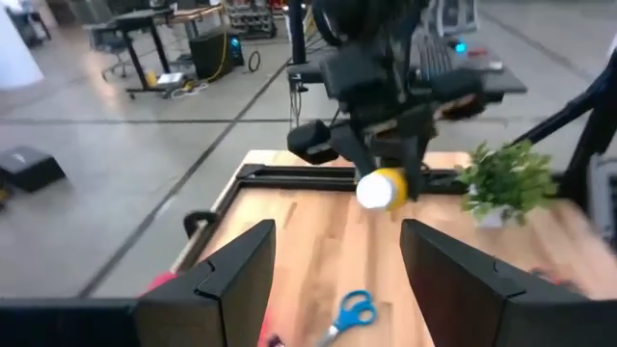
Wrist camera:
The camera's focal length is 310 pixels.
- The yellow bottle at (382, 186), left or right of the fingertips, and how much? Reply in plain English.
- The lateral offset of the yellow bottle at (382, 186) from the gripper fingertips is 4.1 centimetres right.
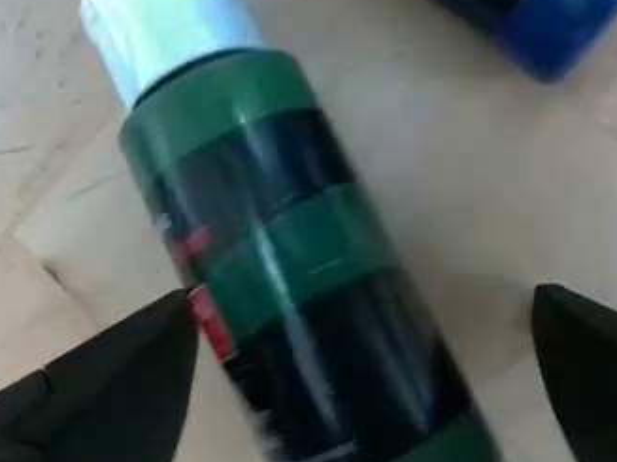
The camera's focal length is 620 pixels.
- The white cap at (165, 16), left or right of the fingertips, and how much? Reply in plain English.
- The lateral offset of the white cap at (165, 16) from the gripper fingertips is 3.4 centimetres left.
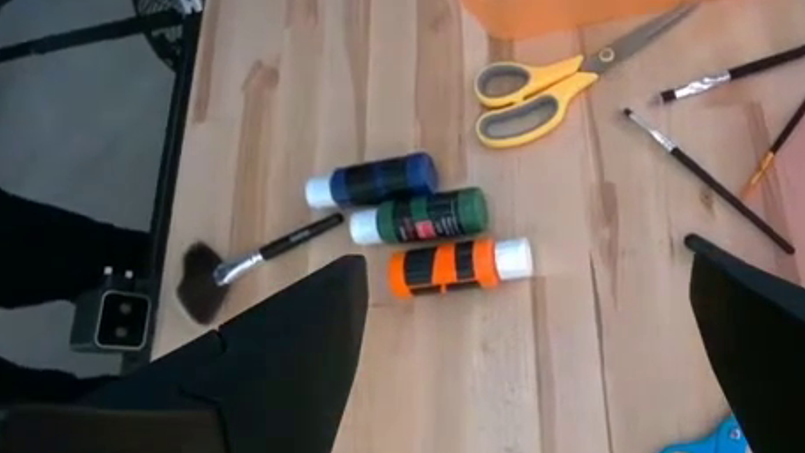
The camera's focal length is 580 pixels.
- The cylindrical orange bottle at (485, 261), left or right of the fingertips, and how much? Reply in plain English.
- The lateral offset of the cylindrical orange bottle at (485, 261) from the gripper fingertips is 1.3 centimetres left.
